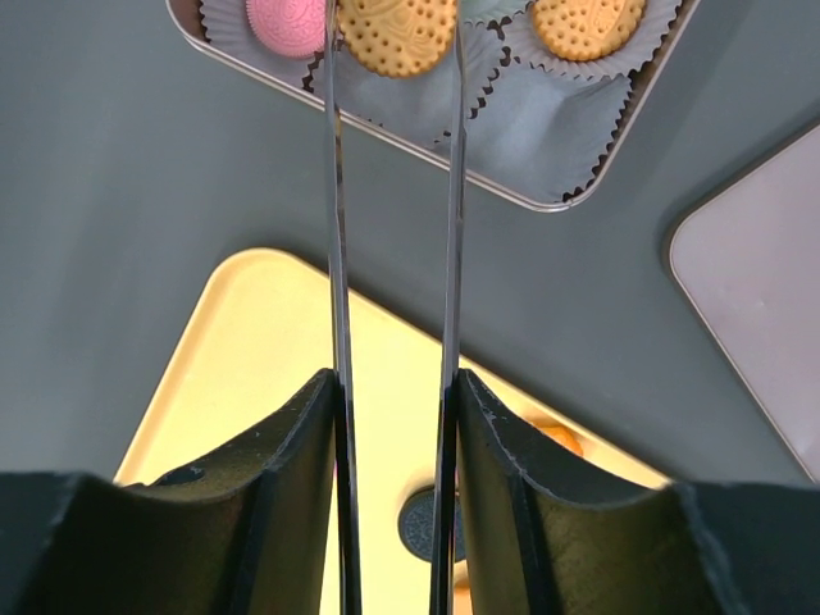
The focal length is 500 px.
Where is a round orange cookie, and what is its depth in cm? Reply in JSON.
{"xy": [582, 31], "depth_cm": 21.7}
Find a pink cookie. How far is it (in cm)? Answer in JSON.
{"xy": [288, 26], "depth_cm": 22.1}
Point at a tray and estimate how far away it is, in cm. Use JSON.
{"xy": [254, 340], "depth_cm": 27.5}
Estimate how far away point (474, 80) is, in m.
0.223
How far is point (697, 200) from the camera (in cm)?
23.9
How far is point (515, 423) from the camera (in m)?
0.102
